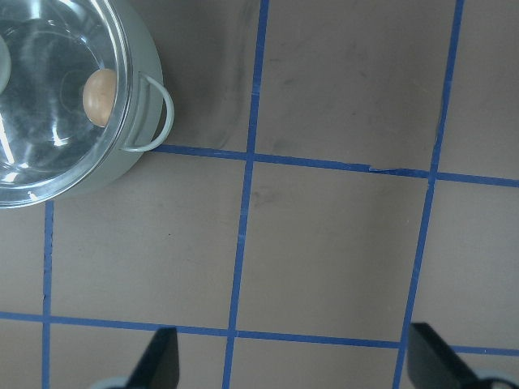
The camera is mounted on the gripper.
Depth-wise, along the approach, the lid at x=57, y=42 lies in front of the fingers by 265 mm.
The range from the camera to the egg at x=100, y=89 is 381 mm.
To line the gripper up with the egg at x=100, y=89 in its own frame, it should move 177 mm to the left and 144 mm up.
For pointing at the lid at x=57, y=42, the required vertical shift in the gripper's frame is up.
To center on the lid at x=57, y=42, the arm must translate left.
